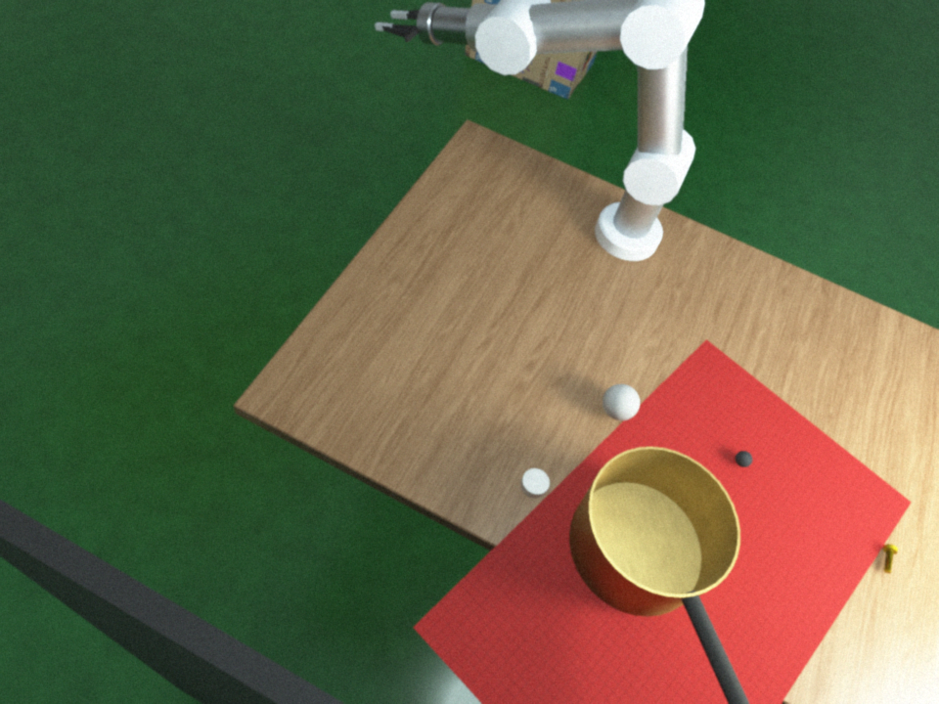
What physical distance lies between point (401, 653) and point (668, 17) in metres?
1.33

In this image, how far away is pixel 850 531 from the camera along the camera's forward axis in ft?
3.56

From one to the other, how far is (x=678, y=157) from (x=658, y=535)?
1.938 feet

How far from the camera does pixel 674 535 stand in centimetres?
104.0

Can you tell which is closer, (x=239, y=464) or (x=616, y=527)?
(x=616, y=527)

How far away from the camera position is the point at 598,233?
1.33 m

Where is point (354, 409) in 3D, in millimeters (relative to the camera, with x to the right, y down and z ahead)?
(-172, 86, 1086)

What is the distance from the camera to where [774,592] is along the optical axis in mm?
1018

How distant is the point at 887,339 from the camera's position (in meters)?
1.30

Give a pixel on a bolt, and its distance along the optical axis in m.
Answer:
[889,556], 1.056 m

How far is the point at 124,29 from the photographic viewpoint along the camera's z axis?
2.56 meters

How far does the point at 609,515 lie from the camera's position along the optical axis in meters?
1.04

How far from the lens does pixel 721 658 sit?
2.728 feet

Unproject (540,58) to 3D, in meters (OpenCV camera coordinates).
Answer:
(0.255, -1.058, 2.604)

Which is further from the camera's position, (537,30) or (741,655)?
(537,30)

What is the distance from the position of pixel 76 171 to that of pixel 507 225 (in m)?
1.55

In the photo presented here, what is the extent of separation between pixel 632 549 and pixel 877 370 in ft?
1.95

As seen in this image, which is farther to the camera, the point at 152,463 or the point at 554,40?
the point at 152,463
